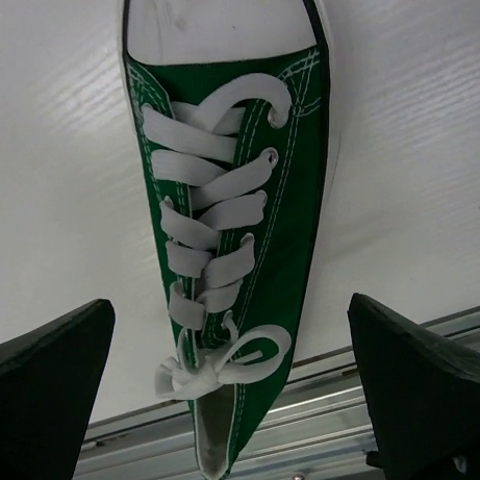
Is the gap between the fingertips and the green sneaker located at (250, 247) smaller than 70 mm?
Yes

